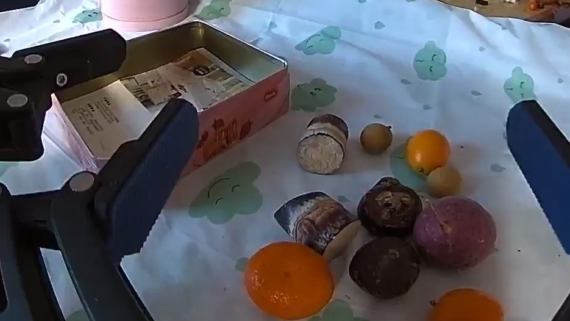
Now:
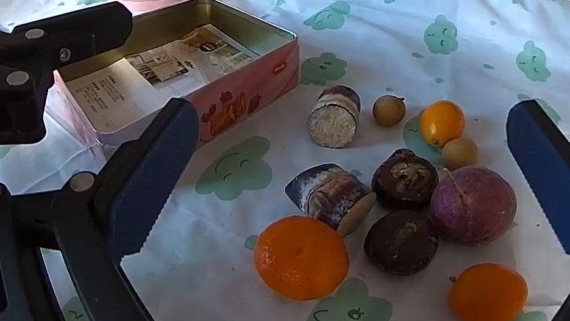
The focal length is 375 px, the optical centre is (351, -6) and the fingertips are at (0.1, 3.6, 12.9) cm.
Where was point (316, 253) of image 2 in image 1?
[303, 277]
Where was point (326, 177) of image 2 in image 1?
[313, 205]
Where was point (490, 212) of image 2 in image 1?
[470, 240]
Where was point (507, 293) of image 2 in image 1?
[485, 316]
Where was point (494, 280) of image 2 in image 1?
[473, 304]
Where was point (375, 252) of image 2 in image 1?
[360, 276]
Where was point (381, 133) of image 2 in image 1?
[368, 160]
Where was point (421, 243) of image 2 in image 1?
[403, 269]
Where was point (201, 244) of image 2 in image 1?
[195, 266]
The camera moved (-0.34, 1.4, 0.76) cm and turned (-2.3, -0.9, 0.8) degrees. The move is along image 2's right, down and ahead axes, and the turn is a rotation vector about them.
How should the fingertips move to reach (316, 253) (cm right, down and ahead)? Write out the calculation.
In image 1: (303, 277)
Lens distortion: too large to triangulate
Depth ≈ 14.7 cm
Right of the camera ≈ -1.7 cm
Down from the camera ≈ 12.3 cm
From the fingertips = (right, down, depth) − fingertips = (-1.7, 12.3, 14.7) − (0.1, 3.6, 12.9) = (-1.8, 8.7, 1.8) cm
Between the fingers? no
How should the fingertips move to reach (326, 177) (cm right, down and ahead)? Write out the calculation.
In image 1: (313, 205)
Lens distortion: too large to triangulate
Depth ≈ 19.3 cm
Right of the camera ≈ -1.4 cm
Down from the camera ≈ 10.3 cm
From the fingertips = (right, down, depth) − fingertips = (-1.4, 10.3, 19.3) − (0.1, 3.6, 12.9) = (-1.5, 6.7, 6.4) cm
Between the fingers? no
